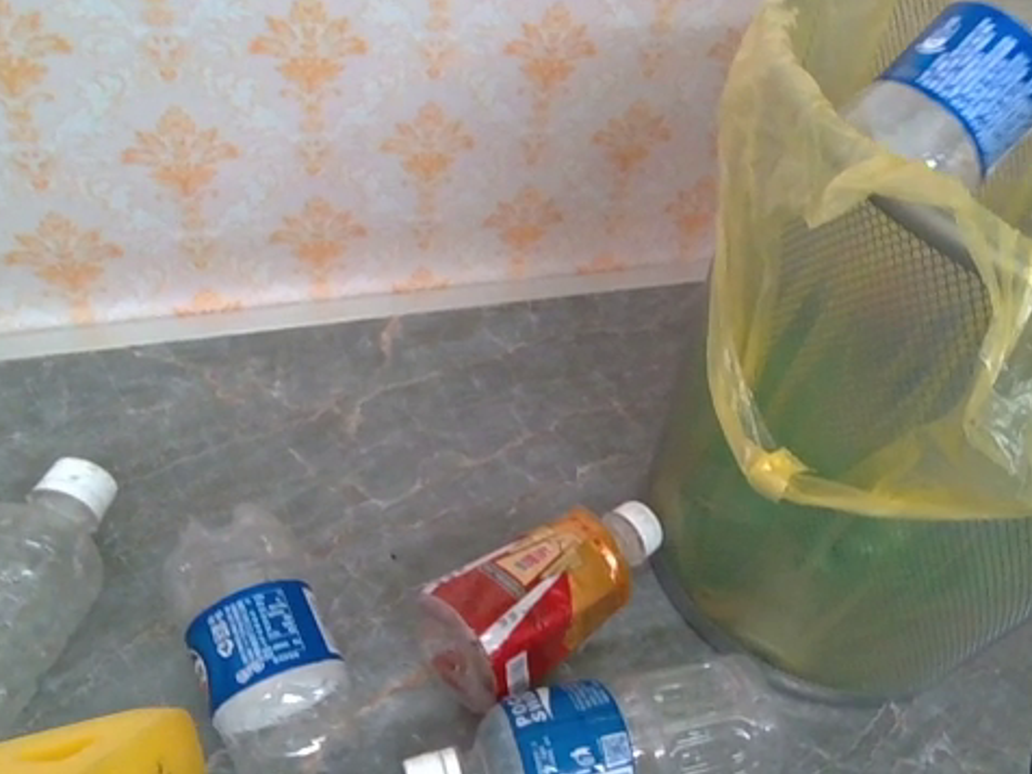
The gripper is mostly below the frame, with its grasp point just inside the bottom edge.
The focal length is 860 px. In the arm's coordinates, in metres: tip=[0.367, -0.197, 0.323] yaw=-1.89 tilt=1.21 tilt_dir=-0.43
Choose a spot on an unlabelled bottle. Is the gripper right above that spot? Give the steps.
Unlabelled bottle: pixel (7, 584)
Where the gripper would land: below the image
Gap right in the image ≈ -0.187 m
Gap up in the image ≈ 0.147 m
Image right, in the arm's axes = (cos(yaw), sin(yaw)) = (cos(-1.89), sin(-1.89)) = (-0.314, -0.949)
Image up, in the arm's axes = (-sin(yaw), cos(yaw)) = (0.949, -0.314)
Move = gap right * image right + gap up * image up = -0.187 * (-0.314, -0.949) + 0.147 * (0.949, -0.314) = (0.198, 0.131) m
Goal = tip + move = (0.367, -0.197) + (0.198, 0.131) = (0.565, -0.066) m
Distance to move = sqrt(0.198^2 + 0.131^2) = 0.237 m
Lined up (within 0.02 m)? 0.237 >= 0.02, so no
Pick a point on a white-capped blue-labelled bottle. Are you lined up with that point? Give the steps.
White-capped blue-labelled bottle: pixel (569, 762)
Where the gripper would land: below the image
Gap right in the image ≈ 0.043 m
Gap up in the image ≈ 0.095 m
Image right, in the arm's axes = (cos(yaw), sin(yaw)) = (cos(-1.89), sin(-1.89)) = (-0.314, -0.949)
Image up, in the arm's axes = (-sin(yaw), cos(yaw)) = (0.949, -0.314)
Move = gap right * image right + gap up * image up = 0.043 * (-0.314, -0.949) + 0.095 * (0.949, -0.314) = (0.077, -0.071) m
Goal = tip + move = (0.367, -0.197) + (0.077, -0.071) = (0.444, -0.268) m
Distance to move = sqrt(0.077^2 + (-0.071)^2) = 0.105 m
Lined up (within 0.02 m)? 0.105 >= 0.02, so no
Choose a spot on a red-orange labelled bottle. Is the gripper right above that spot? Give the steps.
Red-orange labelled bottle: pixel (523, 601)
Where the gripper would land: below the image
Gap right in the image ≈ 0.020 m
Gap up in the image ≈ 0.165 m
Image right, in the arm's axes = (cos(yaw), sin(yaw)) = (cos(-1.89), sin(-1.89)) = (-0.314, -0.949)
Image up, in the arm's axes = (-sin(yaw), cos(yaw)) = (0.949, -0.314)
Move = gap right * image right + gap up * image up = 0.020 * (-0.314, -0.949) + 0.165 * (0.949, -0.314) = (0.150, -0.071) m
Goal = tip + move = (0.367, -0.197) + (0.150, -0.071) = (0.517, -0.268) m
Distance to move = sqrt(0.150^2 + (-0.071)^2) = 0.166 m
Lined up (within 0.02 m)? 0.166 >= 0.02, so no
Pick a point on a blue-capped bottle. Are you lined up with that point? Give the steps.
Blue-capped bottle: pixel (267, 671)
Where the gripper would land: below the image
Gap right in the image ≈ -0.081 m
Gap up in the image ≈ 0.124 m
Image right, in the arm's axes = (cos(yaw), sin(yaw)) = (cos(-1.89), sin(-1.89)) = (-0.314, -0.949)
Image up, in the arm's axes = (-sin(yaw), cos(yaw)) = (0.949, -0.314)
Move = gap right * image right + gap up * image up = -0.081 * (-0.314, -0.949) + 0.124 * (0.949, -0.314) = (0.143, 0.038) m
Goal = tip + move = (0.367, -0.197) + (0.143, 0.038) = (0.510, -0.159) m
Distance to move = sqrt(0.143^2 + 0.038^2) = 0.148 m
Lined up (within 0.02 m)? 0.148 >= 0.02, so no
